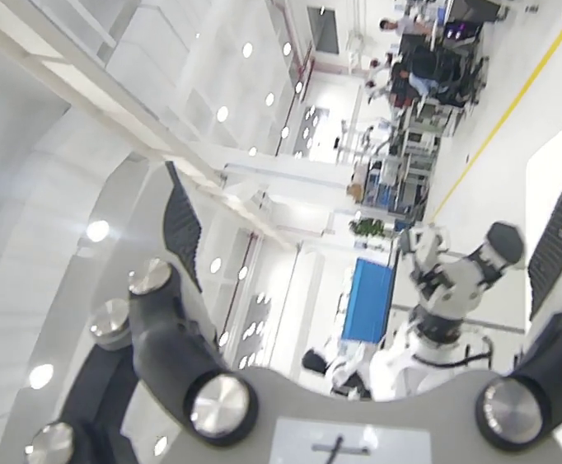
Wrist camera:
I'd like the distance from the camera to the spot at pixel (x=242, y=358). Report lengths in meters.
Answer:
6.789 meters.
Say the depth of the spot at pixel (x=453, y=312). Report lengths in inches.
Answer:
18.5 inches.
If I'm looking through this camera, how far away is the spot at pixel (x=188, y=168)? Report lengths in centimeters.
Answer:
466.9 centimeters.
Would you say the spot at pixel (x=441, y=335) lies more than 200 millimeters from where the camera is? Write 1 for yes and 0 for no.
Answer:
1
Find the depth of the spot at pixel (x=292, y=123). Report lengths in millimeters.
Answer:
6378 millimeters.
